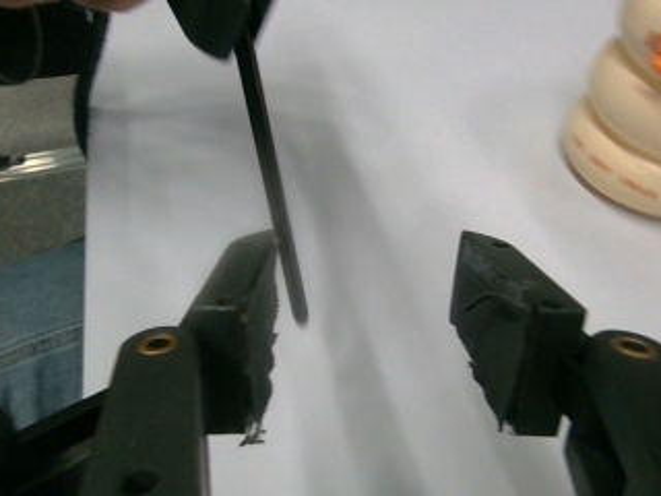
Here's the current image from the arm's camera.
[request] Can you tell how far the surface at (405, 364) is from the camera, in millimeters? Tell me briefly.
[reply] 189 mm or so.
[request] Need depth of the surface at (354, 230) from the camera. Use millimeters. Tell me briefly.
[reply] Looks like 235 mm.
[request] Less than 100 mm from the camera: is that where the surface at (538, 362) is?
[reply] yes
